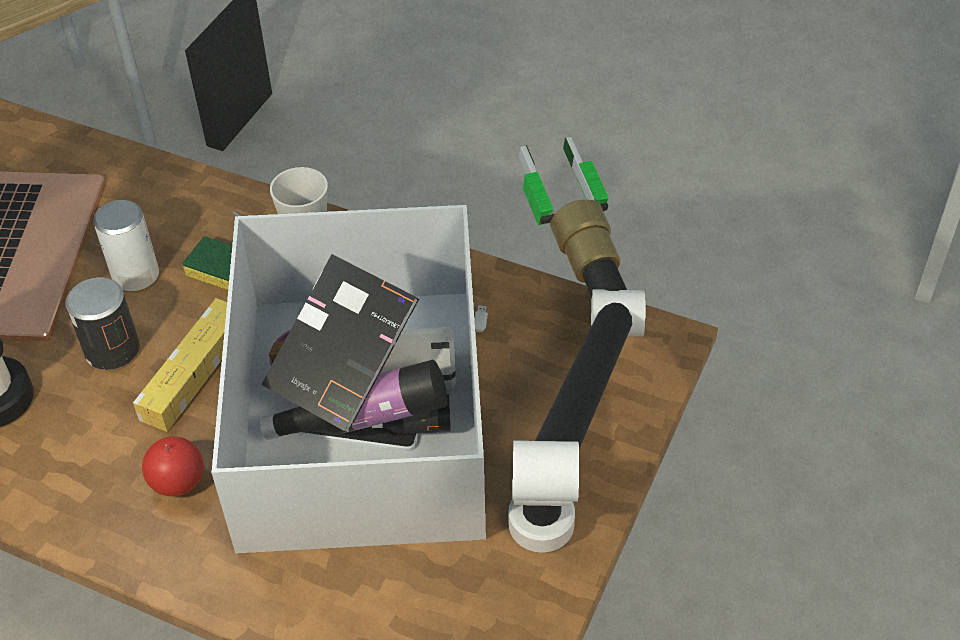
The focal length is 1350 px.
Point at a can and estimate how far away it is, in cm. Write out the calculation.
Pixel: (126, 244)
Edges: (112, 201), (141, 289)
Size in the image = √((141 − 112)² + (289 − 201)²) = 93 px
Actual size ≈ 13.1 cm
Distance from the camera = focal length × actual size ÷ size in the image = 1350 × 13.1 ÷ 93 = 190.2 cm
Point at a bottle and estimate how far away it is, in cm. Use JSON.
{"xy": [378, 406], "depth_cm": 162.1}
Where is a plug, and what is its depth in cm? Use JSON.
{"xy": [480, 318], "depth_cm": 183.4}
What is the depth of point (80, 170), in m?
2.054
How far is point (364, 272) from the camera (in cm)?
164.0
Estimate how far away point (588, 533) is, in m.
1.619
